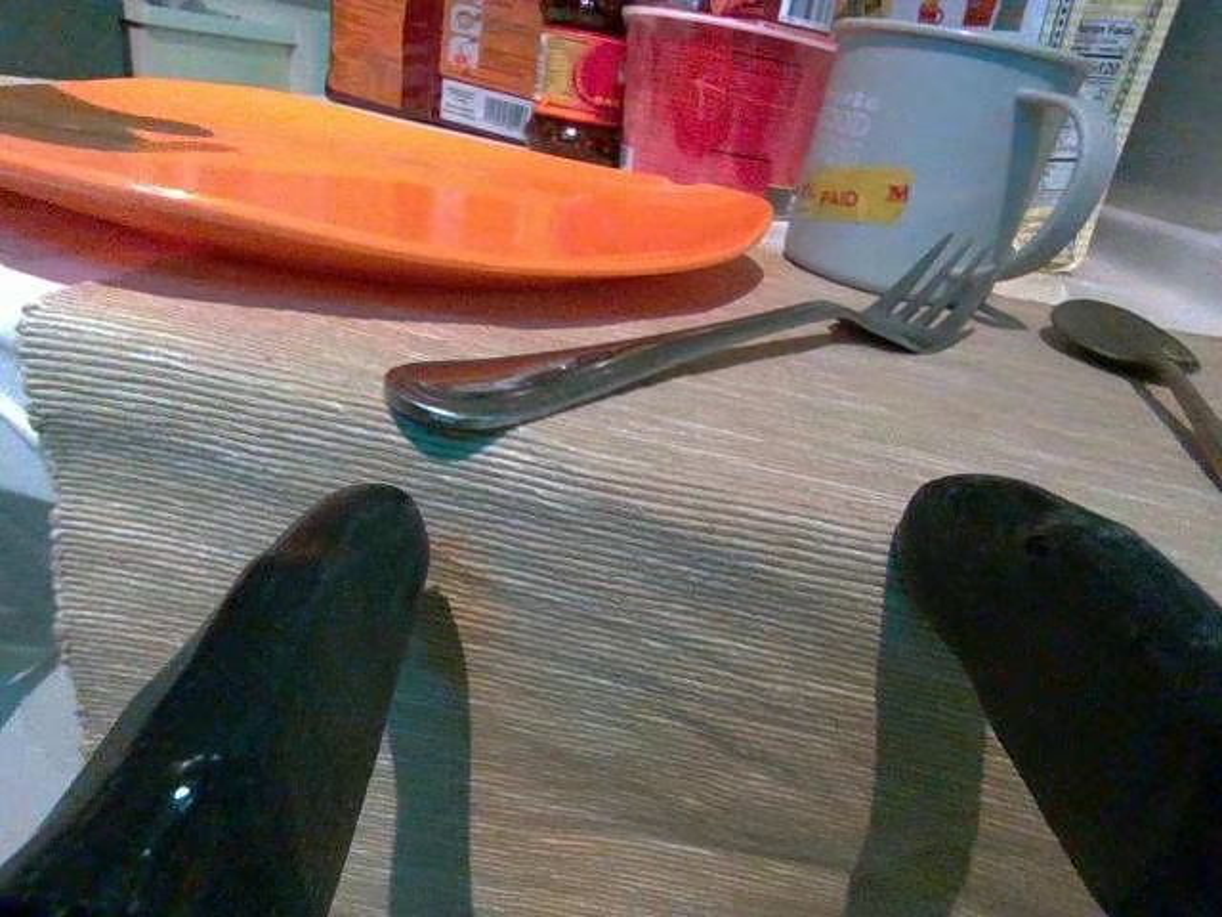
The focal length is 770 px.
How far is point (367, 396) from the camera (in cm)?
11.3
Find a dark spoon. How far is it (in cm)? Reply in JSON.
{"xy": [1104, 329], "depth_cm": 24.0}
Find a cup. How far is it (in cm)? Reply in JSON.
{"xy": [940, 119], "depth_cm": 23.2}
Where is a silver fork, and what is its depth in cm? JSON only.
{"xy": [464, 396], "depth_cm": 11.1}
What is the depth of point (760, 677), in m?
0.11
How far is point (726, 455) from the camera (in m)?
0.12
